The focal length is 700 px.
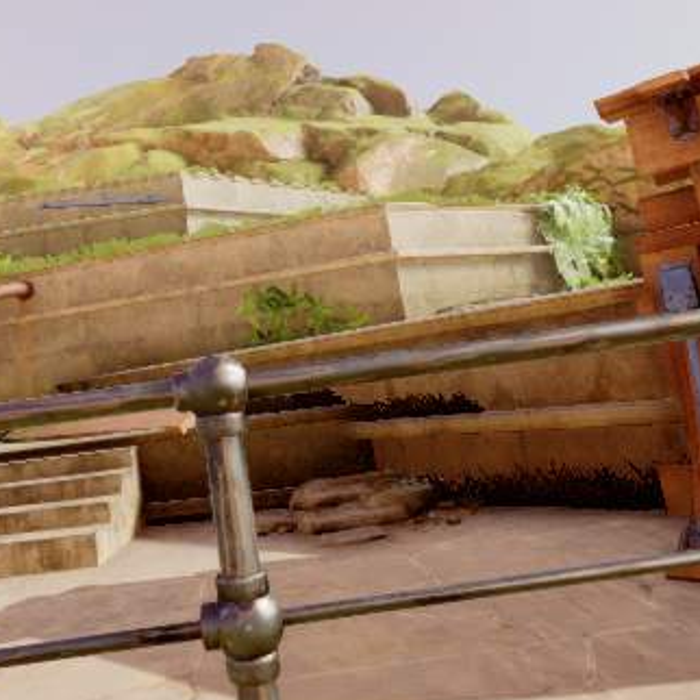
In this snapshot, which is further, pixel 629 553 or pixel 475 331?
pixel 475 331

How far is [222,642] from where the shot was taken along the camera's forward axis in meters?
1.09

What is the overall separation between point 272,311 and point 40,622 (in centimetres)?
439

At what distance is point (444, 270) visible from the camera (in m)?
7.90

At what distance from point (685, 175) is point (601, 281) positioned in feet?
17.9

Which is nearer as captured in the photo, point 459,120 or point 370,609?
point 370,609

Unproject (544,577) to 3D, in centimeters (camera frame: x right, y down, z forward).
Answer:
(28, 33, 120)

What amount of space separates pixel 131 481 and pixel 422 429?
2.14 meters

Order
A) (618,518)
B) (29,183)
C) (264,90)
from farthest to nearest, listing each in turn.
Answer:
(264,90) > (29,183) > (618,518)

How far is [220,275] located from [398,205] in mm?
2079

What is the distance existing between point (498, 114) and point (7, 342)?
56.6 ft

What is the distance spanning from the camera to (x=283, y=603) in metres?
3.34

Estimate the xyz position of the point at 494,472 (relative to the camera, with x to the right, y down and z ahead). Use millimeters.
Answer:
(884, 747, 4963)

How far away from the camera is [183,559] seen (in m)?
4.30

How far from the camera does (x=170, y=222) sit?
32.3 feet

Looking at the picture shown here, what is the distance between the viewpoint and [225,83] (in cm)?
2073

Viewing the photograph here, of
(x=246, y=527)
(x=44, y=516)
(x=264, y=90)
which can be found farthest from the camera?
(x=264, y=90)

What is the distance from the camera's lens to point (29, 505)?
16.0ft

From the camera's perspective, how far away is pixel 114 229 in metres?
9.76

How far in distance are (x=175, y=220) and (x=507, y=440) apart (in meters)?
6.56

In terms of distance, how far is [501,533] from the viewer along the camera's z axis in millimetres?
4201

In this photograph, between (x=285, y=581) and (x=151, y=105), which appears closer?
(x=285, y=581)

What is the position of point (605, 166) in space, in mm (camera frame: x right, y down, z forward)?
(3535, -2676, 10411)
